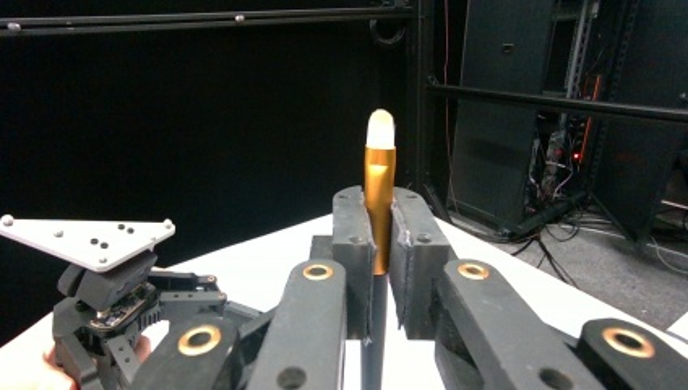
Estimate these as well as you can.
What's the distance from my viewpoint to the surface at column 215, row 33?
1.10 m
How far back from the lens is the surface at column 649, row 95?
1.32 m
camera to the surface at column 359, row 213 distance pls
0.09 m
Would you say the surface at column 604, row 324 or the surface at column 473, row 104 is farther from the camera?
the surface at column 473, row 104
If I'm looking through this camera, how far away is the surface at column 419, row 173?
1.60 m
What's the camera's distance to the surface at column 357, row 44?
1.40 m
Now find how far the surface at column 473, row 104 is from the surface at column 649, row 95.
0.63 m
